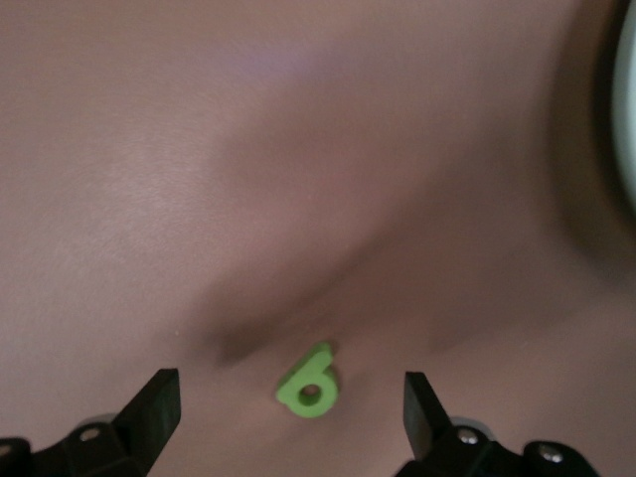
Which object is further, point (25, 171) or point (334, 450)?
point (334, 450)

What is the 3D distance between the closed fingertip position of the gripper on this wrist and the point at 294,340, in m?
0.020

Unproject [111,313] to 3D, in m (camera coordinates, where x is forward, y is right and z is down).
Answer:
(0.172, -0.094, 0.033)

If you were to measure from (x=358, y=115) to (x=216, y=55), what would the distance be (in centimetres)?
6.2

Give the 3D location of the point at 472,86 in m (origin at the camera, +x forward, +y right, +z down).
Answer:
(0.160, 0.064, -0.064)

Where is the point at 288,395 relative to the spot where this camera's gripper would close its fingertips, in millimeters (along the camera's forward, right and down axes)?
(12, -4, 11)

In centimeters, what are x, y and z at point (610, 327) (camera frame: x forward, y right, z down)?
(18.5, 14.1, 4.2)

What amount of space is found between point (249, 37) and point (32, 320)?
155mm

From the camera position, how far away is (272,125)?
159 mm

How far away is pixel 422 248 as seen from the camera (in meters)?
0.173

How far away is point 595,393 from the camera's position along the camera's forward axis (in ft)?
0.632

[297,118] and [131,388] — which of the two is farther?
[131,388]

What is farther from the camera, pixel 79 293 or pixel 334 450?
pixel 334 450

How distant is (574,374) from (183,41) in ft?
0.773

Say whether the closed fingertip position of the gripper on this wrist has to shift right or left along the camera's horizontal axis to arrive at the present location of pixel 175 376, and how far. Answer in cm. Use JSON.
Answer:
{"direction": "left", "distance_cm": 4.4}

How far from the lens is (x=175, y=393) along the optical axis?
0.146 metres

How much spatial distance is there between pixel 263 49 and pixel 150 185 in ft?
0.239

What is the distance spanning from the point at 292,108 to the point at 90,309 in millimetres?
126

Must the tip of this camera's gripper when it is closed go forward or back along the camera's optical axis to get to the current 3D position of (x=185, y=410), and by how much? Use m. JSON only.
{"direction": "forward", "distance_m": 0.019}

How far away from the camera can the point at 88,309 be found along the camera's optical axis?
171 mm

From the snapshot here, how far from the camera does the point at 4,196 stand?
0.159m

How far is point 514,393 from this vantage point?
19.0 centimetres

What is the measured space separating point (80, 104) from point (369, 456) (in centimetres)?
20.8

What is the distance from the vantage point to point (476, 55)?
157mm

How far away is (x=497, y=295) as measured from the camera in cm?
17.9
